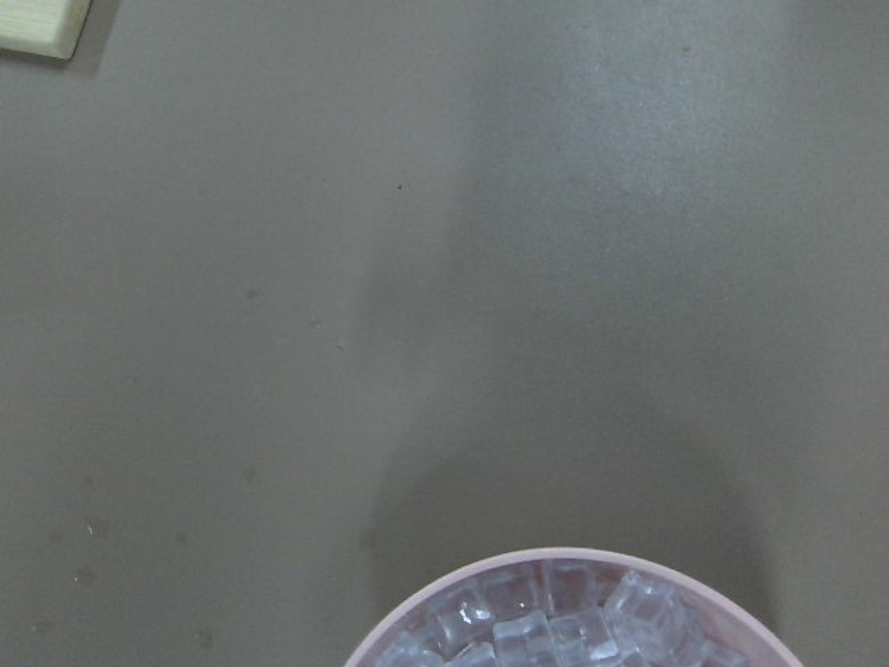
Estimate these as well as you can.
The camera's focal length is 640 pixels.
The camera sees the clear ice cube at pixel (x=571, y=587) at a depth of 27.3 centimeters.
